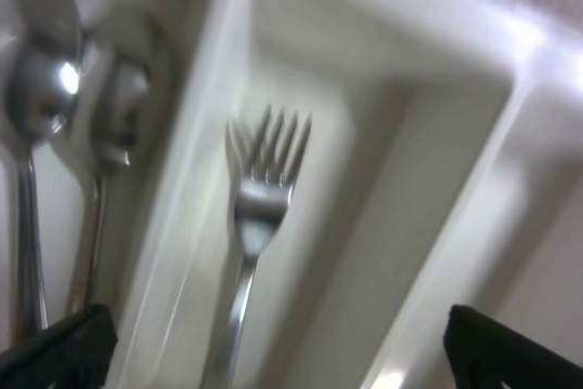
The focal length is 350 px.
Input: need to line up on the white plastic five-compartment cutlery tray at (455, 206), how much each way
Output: Roughly 0.067 m to the right and 0.012 m up.
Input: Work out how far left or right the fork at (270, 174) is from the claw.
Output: Maybe 0.003 m to the left.
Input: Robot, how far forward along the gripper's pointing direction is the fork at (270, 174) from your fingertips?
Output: Roughly 0.081 m ahead of the tips.
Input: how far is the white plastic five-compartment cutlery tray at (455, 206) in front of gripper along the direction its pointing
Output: Roughly 0.045 m ahead of the tips.
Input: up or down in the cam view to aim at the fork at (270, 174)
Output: Head up to aim at the fork at (270, 174).
